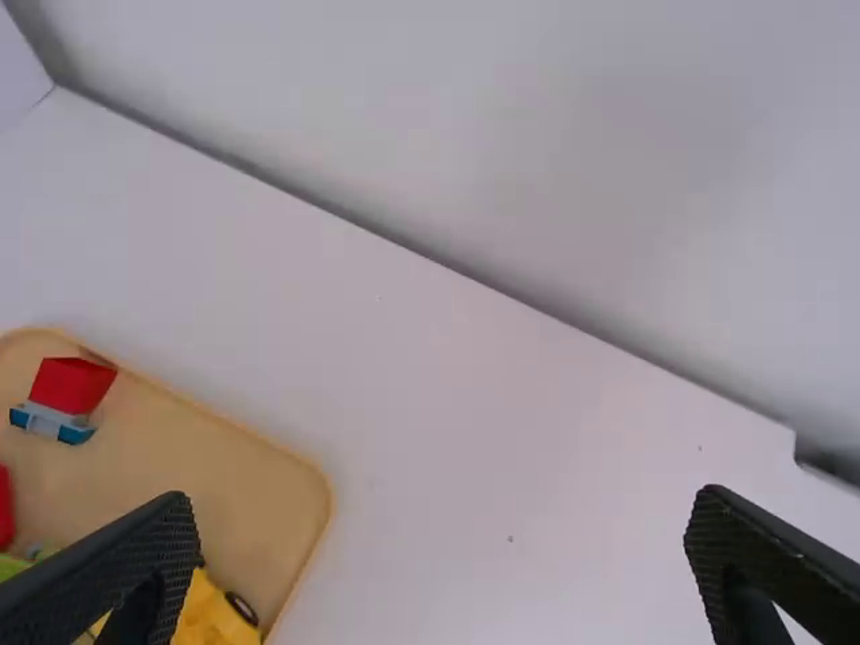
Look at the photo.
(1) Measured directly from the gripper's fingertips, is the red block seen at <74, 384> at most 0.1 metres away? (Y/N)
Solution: N
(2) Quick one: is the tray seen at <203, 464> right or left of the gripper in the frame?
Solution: left
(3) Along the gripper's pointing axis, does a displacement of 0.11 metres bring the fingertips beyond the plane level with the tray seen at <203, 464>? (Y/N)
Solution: N
